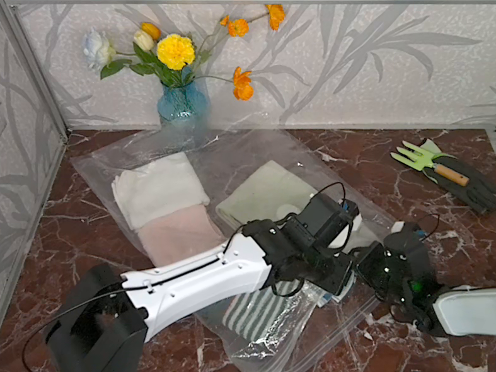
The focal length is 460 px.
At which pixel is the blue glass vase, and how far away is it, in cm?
(179, 109), 112.8 cm
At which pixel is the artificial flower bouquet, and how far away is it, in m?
(173, 58), 0.923 m
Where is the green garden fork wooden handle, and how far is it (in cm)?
(442, 171), 112.2 cm
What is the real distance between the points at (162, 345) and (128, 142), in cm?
48.1
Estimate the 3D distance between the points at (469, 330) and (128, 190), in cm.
76.1
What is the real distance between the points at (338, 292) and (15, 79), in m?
0.86
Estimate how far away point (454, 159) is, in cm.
115.6
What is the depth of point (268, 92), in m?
1.19
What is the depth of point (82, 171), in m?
1.09
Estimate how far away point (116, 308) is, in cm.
49.9
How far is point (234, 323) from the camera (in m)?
0.86
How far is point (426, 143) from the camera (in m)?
1.19
